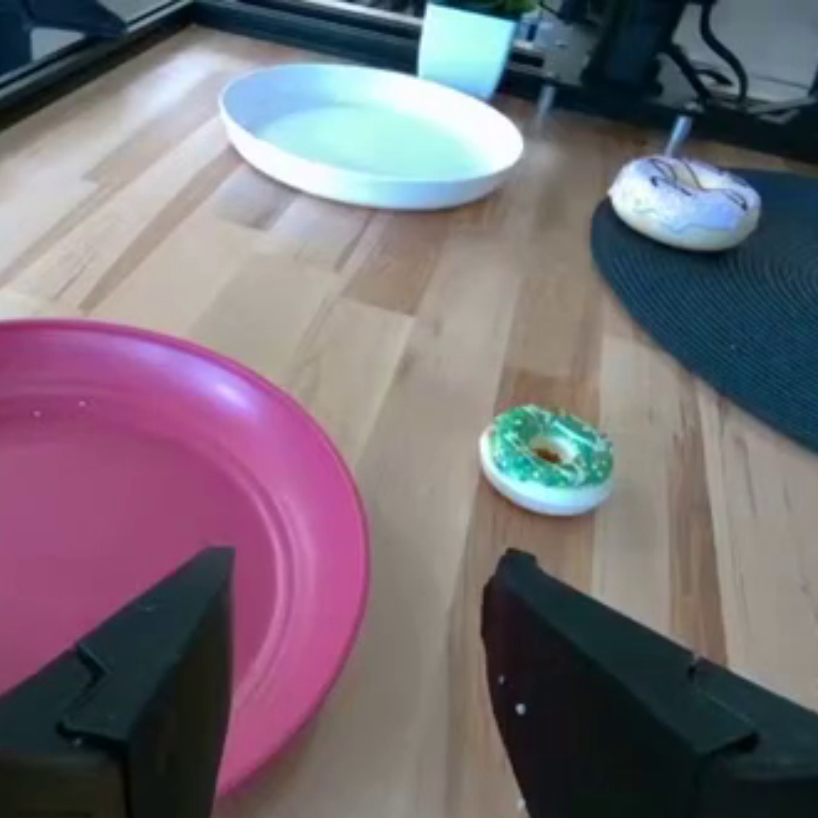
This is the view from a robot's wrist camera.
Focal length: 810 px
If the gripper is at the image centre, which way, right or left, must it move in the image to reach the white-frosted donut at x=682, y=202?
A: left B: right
B
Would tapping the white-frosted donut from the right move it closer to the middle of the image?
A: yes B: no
A
